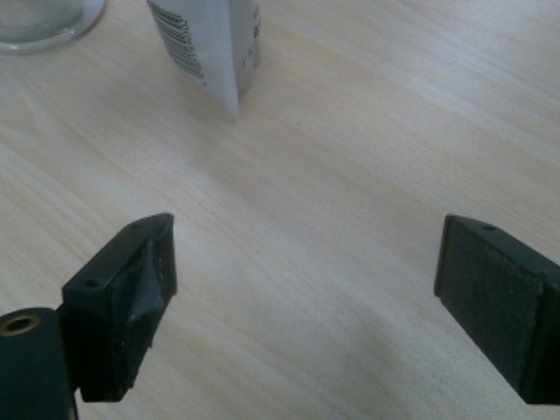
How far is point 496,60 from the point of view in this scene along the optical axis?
19.6 centimetres

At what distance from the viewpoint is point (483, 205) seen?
0.503ft

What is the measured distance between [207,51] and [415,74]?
105 mm

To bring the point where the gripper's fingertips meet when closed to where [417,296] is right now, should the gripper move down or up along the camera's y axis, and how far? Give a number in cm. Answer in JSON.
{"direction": "down", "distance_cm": 2.4}

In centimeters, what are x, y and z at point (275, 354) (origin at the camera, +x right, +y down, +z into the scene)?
(-0.2, 4.7, 12.4)

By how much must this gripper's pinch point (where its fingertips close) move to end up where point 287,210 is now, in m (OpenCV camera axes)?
(-0.003, -0.006, 0.038)

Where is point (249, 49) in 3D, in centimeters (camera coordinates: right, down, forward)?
(-1.3, -7.0, 16.5)

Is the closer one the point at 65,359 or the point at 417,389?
the point at 65,359

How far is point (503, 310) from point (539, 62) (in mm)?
177

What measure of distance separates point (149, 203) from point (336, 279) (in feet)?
0.259

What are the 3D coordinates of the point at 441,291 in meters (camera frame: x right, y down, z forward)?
(0.041, 0.021, 0.097)

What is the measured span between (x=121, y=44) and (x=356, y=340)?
0.185 meters

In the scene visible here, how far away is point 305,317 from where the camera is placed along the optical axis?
130mm

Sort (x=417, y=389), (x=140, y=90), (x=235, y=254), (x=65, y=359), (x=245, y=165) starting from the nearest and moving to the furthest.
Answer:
1. (x=65, y=359)
2. (x=417, y=389)
3. (x=235, y=254)
4. (x=245, y=165)
5. (x=140, y=90)

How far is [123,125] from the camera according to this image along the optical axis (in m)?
0.172

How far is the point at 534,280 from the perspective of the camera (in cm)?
6.8

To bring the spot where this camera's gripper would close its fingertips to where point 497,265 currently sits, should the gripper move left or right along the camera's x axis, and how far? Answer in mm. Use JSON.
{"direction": "right", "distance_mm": 37}

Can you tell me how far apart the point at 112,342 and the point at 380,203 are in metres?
0.115

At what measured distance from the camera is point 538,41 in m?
0.205

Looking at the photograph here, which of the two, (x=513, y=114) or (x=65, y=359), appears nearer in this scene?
(x=65, y=359)

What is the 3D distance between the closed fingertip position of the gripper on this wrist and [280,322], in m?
0.036

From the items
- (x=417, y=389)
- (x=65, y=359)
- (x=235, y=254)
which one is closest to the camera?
(x=65, y=359)

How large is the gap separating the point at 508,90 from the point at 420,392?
0.149 metres

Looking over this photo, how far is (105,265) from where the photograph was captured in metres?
0.069

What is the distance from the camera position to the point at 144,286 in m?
0.077

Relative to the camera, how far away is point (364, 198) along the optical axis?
153 mm
